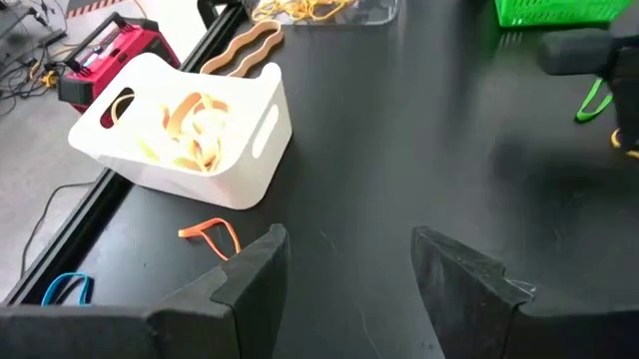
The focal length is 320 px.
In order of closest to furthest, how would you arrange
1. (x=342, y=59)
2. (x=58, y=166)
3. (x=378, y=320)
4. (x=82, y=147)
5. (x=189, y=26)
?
1. (x=378, y=320)
2. (x=82, y=147)
3. (x=342, y=59)
4. (x=58, y=166)
5. (x=189, y=26)

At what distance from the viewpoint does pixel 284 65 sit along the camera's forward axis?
17.64 inches

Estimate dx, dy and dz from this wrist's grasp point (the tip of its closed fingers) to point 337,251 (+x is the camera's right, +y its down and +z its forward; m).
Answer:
(0.004, 0.044, 0.186)

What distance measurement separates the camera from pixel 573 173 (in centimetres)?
29.5

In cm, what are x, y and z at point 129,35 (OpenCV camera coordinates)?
(-88.9, -67.8, 147.2)

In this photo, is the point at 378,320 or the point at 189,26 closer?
the point at 378,320

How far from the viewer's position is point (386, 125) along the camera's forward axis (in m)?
0.36

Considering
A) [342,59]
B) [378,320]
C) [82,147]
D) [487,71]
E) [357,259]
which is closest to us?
[378,320]

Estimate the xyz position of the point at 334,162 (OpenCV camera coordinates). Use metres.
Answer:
(0.014, -0.022, 0.348)

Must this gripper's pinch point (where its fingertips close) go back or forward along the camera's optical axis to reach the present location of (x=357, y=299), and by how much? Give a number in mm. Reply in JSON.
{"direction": "forward", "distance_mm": 162}

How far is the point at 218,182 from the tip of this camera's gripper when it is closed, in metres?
0.20

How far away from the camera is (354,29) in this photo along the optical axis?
1.515ft

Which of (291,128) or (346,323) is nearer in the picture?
(346,323)

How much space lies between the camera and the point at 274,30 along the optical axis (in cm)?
49.1

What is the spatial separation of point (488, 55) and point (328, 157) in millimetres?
236

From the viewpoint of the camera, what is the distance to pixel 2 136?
189.7 centimetres

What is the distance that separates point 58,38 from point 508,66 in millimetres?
3093

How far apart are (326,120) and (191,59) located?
9.39 inches

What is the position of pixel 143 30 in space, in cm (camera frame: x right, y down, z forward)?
(-83.4, -71.0, 149.1)

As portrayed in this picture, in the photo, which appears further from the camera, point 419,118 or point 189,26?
point 189,26

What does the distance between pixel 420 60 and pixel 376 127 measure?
12.0cm

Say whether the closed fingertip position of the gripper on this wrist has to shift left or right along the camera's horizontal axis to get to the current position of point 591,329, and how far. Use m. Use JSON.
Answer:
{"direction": "right", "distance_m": 0.024}

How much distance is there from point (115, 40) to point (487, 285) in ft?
6.03

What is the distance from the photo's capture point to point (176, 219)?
0.34 meters

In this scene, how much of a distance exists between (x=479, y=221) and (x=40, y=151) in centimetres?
226.6

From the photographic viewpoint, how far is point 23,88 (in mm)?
2121

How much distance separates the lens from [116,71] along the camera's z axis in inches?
55.44
